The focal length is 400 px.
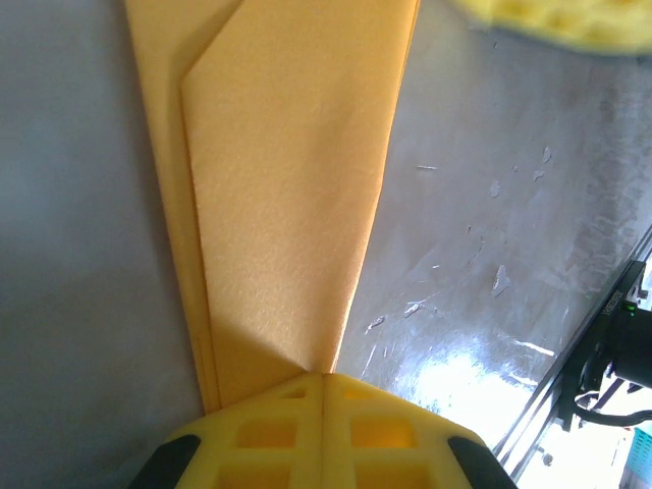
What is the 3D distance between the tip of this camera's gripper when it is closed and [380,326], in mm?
25

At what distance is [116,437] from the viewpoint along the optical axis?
0.063 m

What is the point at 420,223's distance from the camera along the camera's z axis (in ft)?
0.361

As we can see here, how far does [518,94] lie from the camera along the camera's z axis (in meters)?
0.135

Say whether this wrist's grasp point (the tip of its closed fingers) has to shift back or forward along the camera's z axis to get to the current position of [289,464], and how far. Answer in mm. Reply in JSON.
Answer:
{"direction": "back", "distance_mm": 36}

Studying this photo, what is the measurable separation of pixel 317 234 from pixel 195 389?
0.037 meters

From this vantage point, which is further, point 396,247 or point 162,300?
point 396,247

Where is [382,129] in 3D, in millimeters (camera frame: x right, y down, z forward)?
(14, -25, 86)

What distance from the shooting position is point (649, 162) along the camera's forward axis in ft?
1.092

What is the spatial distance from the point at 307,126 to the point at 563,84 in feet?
0.471

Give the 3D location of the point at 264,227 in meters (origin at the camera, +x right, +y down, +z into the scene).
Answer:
(-0.010, -0.004, 0.071)

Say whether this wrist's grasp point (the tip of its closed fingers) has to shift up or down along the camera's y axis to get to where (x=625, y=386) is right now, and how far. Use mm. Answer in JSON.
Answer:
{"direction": "down", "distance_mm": 91}

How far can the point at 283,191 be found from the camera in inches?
2.84

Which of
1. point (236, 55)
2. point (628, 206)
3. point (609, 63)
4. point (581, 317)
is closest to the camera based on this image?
point (236, 55)

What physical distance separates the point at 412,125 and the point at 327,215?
36mm

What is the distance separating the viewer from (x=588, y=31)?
0.308 ft

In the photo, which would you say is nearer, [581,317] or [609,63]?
[609,63]

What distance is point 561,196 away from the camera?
19.1 centimetres

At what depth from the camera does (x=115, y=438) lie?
6.3 centimetres

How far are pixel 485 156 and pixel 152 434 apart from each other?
4.66 inches

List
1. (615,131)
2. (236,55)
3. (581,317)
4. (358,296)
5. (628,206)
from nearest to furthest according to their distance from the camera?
(236,55) < (358,296) < (615,131) < (581,317) < (628,206)

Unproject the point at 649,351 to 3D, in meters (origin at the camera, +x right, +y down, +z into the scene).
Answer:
(0.255, 0.080, 0.306)

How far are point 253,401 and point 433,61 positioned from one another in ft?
0.290

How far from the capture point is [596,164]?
0.730 feet

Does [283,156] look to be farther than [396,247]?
No

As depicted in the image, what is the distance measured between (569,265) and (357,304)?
0.620ft

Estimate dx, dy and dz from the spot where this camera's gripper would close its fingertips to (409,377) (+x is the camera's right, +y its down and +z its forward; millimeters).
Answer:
(27, 6, 31)
